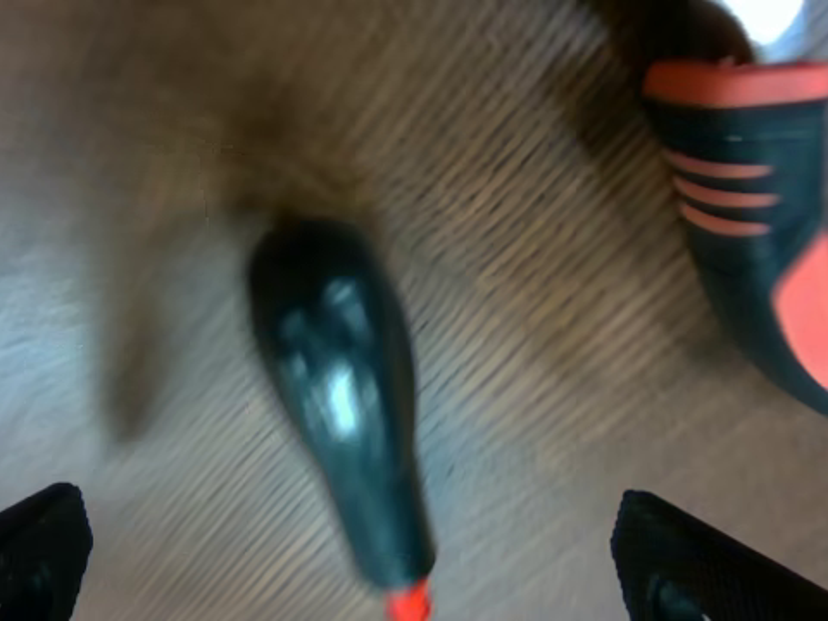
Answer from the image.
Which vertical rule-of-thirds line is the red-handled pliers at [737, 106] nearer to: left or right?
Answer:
right
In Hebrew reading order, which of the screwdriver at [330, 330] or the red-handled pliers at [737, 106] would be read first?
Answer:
the red-handled pliers
